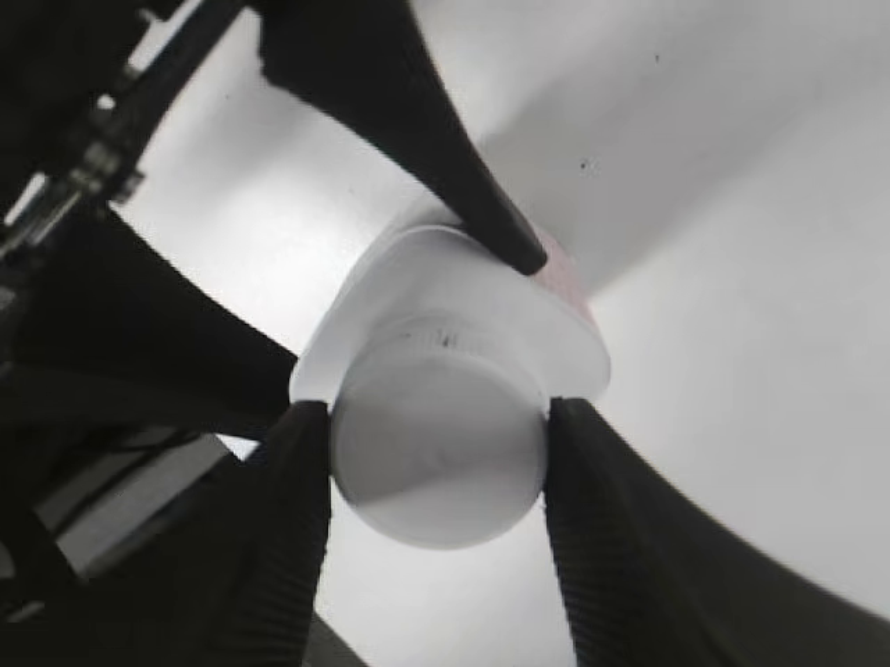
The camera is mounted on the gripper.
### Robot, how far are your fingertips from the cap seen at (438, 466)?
0.004 m

